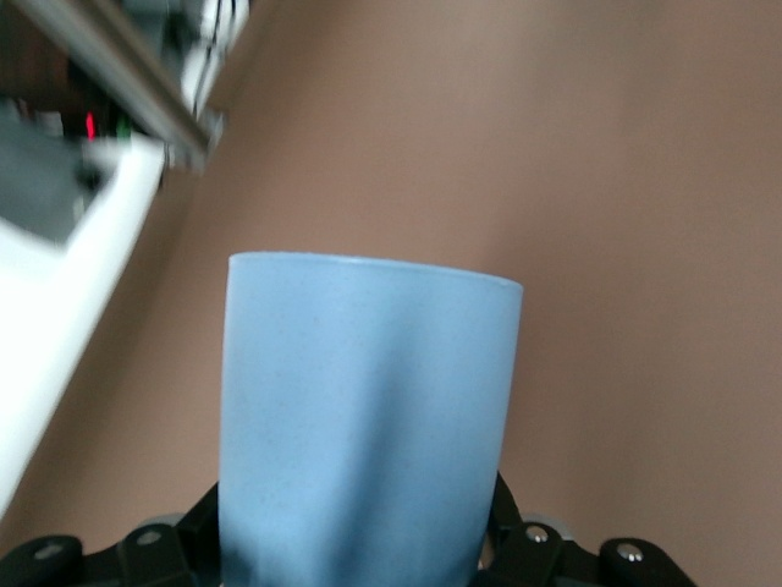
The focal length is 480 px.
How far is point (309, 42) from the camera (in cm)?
59.9
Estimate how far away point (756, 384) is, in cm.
46.8
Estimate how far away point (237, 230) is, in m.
0.563
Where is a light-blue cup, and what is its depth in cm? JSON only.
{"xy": [368, 367], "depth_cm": 9.1}
